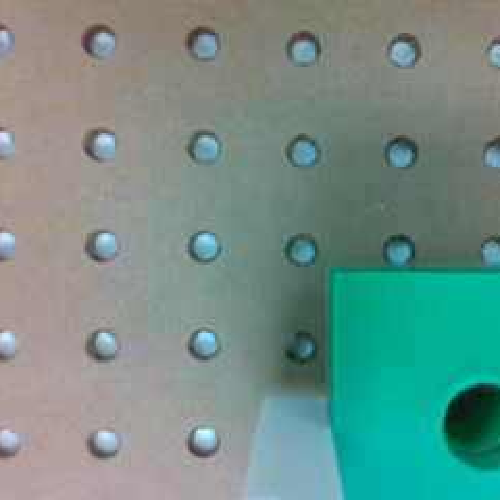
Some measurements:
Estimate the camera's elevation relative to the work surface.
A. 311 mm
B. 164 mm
B. 164 mm
